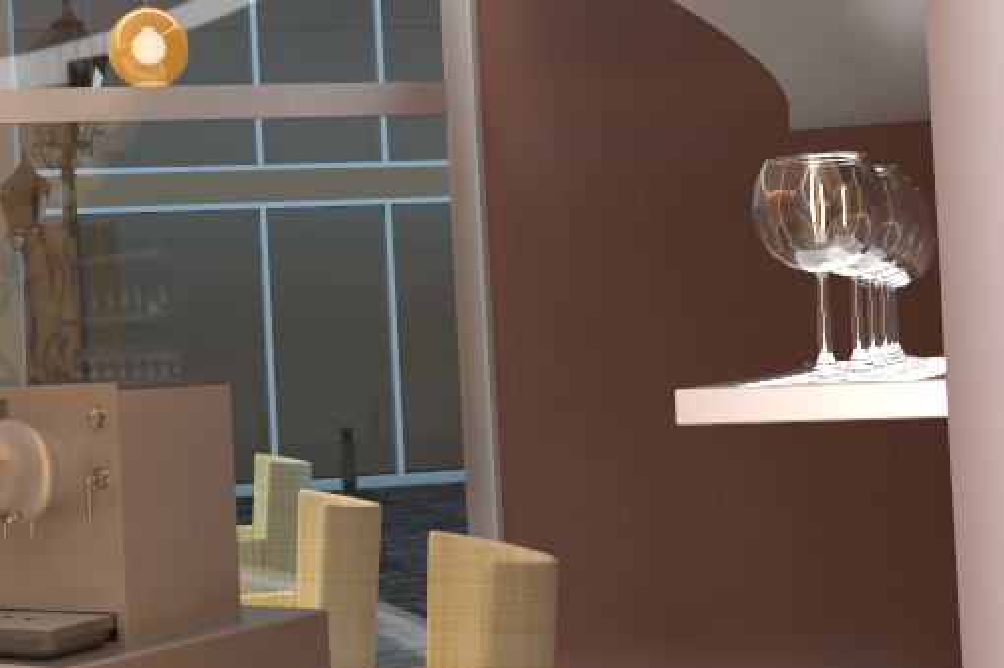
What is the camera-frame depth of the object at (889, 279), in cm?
203.6
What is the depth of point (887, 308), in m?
2.284
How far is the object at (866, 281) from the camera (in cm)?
187.8
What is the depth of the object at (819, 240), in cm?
172.7
